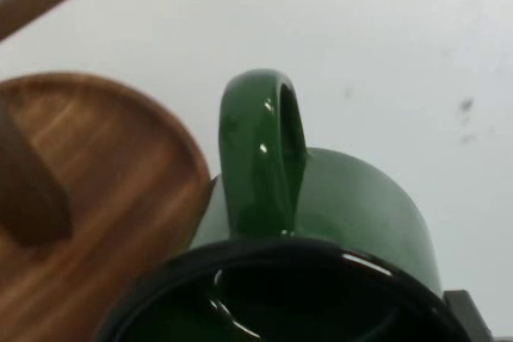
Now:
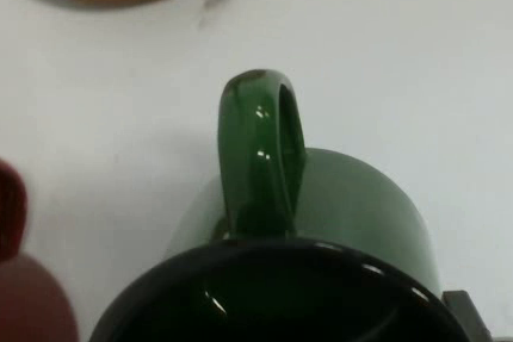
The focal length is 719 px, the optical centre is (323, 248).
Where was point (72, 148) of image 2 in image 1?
out of view
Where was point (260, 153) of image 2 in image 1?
moved
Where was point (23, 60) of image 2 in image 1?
out of view
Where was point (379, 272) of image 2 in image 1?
moved
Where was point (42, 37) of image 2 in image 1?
out of view
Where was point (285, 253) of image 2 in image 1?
moved
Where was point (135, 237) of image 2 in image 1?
out of view
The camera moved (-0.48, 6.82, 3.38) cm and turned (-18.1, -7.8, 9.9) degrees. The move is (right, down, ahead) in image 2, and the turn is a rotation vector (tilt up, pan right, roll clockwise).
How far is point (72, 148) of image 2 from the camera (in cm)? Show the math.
In image 1: out of view, so can't triangulate
Depth by eye ≈ 29.5 cm
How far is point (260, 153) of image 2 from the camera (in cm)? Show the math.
In image 1: it moved, so can't triangulate
Depth by eye ≈ 14.3 cm
